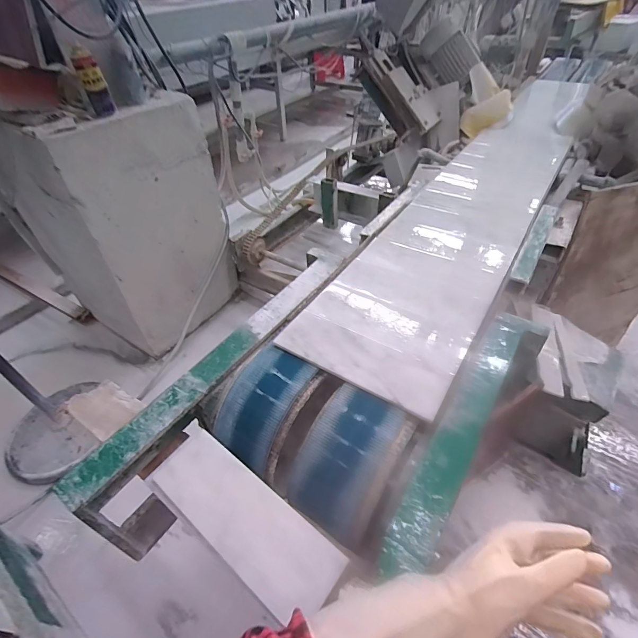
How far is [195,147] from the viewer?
1.331 meters

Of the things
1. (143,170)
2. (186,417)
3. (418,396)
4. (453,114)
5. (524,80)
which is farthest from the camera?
(524,80)

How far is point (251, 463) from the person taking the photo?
23.59 inches

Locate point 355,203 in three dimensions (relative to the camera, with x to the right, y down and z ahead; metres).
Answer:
(0.152, -0.485, 1.525)

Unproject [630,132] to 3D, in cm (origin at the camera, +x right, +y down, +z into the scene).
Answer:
(106.7, -64.0, 124.8)

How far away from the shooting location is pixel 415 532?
46.6cm

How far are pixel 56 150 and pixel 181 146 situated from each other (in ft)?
1.318

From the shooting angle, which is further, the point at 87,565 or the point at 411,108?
the point at 411,108

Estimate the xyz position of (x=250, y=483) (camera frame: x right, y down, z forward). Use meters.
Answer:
(-0.105, 0.250, 0.556)

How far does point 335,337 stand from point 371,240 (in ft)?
1.112

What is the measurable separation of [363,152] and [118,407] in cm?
235.7

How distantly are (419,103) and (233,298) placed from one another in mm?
1170

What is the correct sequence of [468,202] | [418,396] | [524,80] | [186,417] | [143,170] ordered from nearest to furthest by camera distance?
[418,396] → [186,417] → [468,202] → [143,170] → [524,80]

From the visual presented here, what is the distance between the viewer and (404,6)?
3.936ft

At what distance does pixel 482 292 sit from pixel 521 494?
0.794 metres

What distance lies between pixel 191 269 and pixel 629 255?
1.581m

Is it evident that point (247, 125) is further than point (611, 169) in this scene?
Yes

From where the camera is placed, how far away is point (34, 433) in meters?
1.314

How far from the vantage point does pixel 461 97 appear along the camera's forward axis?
1.394 metres

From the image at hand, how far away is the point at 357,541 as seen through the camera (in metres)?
0.521

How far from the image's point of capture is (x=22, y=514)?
1.154m

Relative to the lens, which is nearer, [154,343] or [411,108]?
[411,108]

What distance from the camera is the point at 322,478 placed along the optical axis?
0.552 meters
